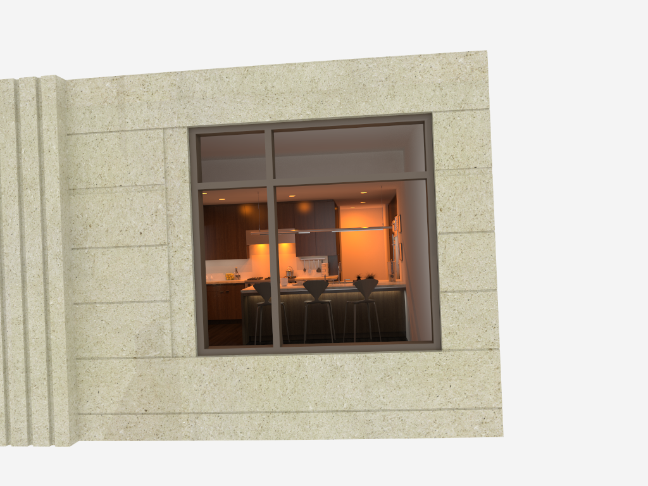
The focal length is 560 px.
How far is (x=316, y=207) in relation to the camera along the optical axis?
1219cm

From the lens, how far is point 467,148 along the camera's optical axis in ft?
16.8

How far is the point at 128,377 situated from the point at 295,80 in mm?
3249

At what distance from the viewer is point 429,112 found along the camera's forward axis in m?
5.17

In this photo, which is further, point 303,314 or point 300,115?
point 303,314

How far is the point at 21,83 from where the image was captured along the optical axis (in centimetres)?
536

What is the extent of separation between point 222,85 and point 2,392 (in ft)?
11.9

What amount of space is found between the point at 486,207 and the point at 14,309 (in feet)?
15.0

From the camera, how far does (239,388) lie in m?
5.29

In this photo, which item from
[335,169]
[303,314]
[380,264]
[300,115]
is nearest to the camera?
[300,115]

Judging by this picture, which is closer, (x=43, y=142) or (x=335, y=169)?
(x=43, y=142)

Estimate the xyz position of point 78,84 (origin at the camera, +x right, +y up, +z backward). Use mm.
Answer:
(-2390, 1541, -5455)

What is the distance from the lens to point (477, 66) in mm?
5112

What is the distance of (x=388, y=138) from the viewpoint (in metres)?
7.56

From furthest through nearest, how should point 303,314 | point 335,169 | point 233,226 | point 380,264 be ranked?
point 380,264, point 233,226, point 303,314, point 335,169

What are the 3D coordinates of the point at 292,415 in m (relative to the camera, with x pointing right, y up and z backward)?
(-0.29, -1.61, -5.24)

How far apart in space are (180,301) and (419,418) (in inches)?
98.4

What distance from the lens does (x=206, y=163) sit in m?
8.77

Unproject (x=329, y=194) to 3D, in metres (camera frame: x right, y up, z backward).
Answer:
(0.11, 0.95, -11.02)

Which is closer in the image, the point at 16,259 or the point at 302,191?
the point at 16,259

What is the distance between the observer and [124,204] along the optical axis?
5402 mm

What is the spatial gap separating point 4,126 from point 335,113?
318 centimetres

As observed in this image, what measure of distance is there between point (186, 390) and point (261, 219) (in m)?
7.20
